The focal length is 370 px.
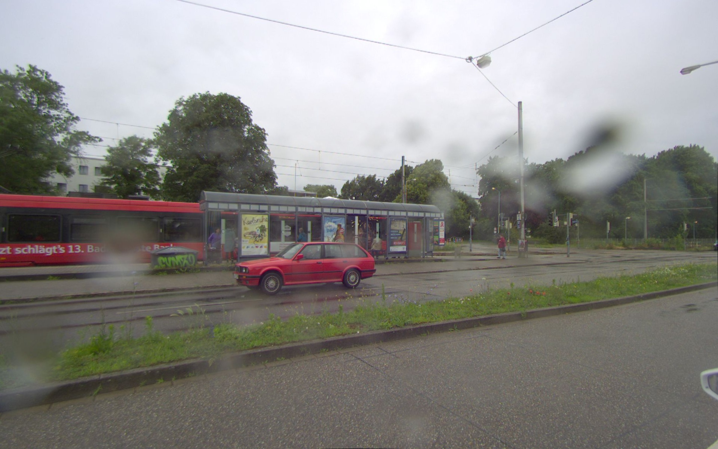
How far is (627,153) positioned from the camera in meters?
71.3

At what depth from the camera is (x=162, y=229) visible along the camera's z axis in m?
19.1

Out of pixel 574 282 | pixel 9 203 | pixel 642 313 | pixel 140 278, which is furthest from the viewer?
pixel 9 203

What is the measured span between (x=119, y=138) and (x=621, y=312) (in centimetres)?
5854

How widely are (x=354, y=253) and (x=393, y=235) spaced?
29.3ft

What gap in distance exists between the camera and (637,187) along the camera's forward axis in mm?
65103

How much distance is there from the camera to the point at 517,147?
26.1 m

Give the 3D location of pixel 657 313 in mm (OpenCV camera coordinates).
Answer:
(5452, 1526, 6796)

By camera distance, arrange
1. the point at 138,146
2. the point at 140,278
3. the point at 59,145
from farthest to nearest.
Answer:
the point at 138,146, the point at 59,145, the point at 140,278

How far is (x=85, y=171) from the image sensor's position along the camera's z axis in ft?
192

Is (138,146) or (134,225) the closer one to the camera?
(134,225)

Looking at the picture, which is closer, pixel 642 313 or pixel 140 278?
pixel 642 313

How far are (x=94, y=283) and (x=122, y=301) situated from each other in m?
7.90

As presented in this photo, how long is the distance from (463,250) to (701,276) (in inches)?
895

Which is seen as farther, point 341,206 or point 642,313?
point 341,206

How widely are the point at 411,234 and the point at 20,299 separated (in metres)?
16.4

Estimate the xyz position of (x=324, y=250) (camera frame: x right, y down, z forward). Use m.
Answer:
(-1.10, 0.66, 10.69)

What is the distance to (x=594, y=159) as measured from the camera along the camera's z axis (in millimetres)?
64456

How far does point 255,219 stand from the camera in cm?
1613

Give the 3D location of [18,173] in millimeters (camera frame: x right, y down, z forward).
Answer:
(-30952, -4676, 33184)

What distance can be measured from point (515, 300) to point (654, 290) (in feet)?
15.5

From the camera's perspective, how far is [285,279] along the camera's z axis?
10.1 m

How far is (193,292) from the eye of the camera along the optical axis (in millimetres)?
14568
